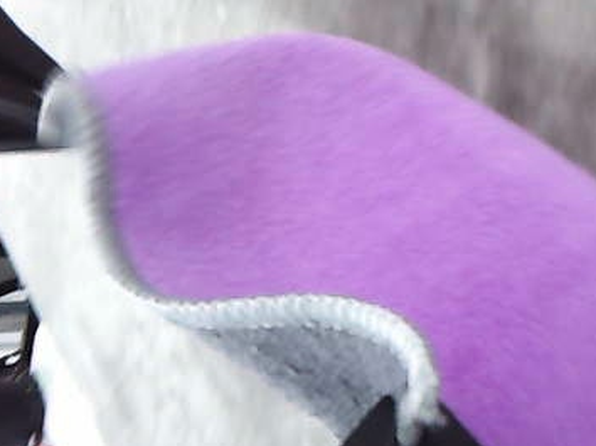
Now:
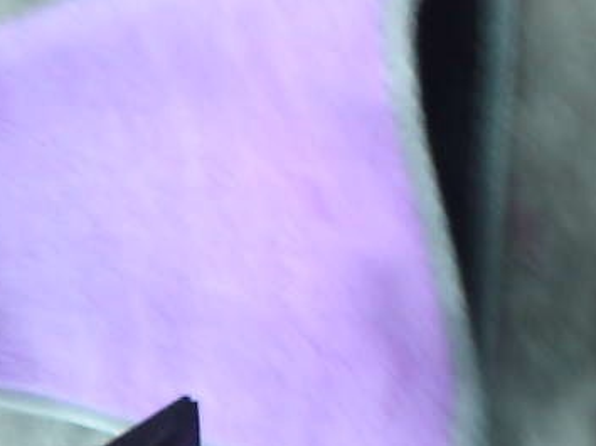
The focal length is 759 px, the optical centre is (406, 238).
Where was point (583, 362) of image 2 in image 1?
out of view
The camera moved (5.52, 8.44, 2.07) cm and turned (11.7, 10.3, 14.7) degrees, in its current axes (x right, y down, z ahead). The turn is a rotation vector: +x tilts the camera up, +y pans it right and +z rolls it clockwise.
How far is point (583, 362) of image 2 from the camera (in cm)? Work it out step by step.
Match in image 1: out of view, so can't triangulate
Depth: about 12.9 cm
